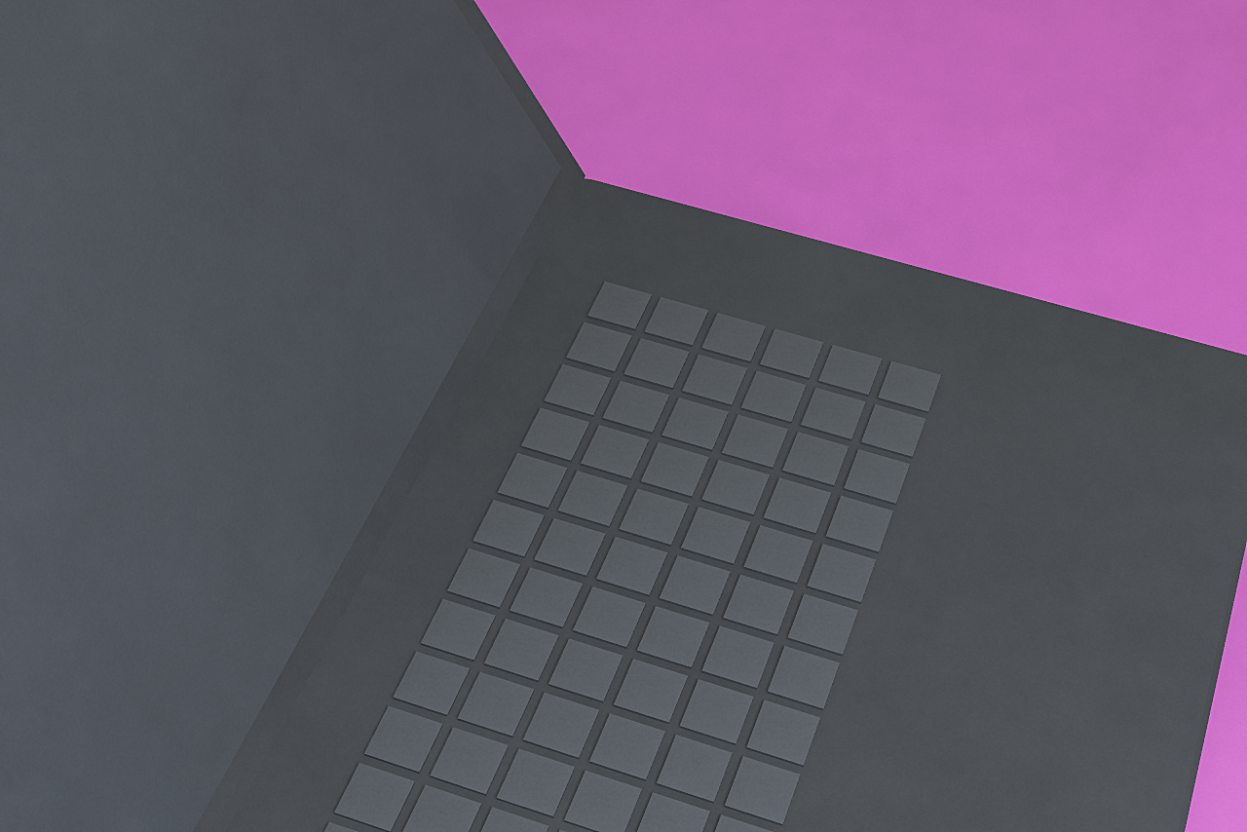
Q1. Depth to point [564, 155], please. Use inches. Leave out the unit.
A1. 28.2

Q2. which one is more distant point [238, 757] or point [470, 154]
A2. point [470, 154]

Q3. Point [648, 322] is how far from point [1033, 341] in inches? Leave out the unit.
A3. 4.8

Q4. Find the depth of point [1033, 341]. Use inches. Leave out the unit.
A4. 26.8

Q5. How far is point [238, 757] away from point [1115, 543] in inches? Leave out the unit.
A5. 10.2

